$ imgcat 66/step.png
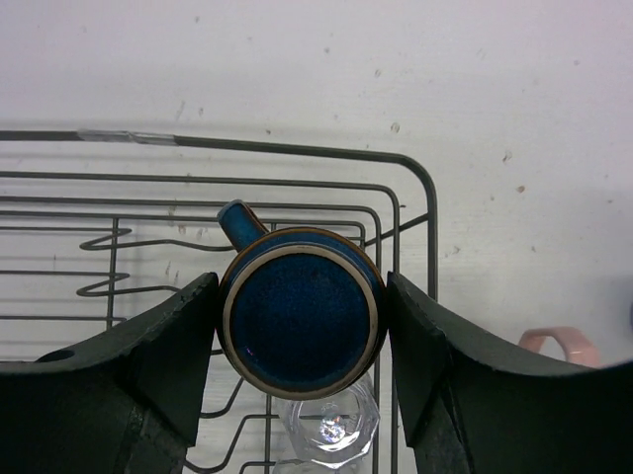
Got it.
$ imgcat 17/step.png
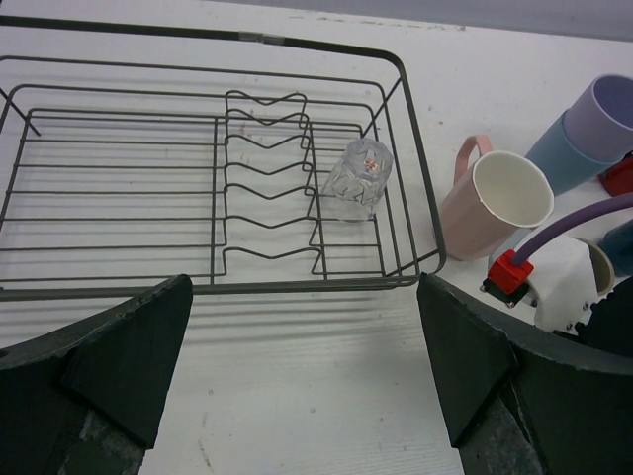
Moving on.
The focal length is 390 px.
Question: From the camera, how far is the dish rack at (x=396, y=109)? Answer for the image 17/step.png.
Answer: 52.3 cm

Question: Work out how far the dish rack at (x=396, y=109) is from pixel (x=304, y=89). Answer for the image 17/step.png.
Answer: 12.7 cm

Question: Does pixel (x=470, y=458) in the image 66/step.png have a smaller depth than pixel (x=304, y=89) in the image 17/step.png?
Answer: Yes

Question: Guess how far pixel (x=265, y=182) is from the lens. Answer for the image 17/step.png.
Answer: 44.0 cm

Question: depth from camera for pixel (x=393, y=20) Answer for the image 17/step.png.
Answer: 60.5 cm

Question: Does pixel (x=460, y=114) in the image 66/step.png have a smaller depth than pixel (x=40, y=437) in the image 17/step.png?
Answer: No

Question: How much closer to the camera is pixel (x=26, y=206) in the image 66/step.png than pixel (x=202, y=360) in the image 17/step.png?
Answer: 6.2 cm

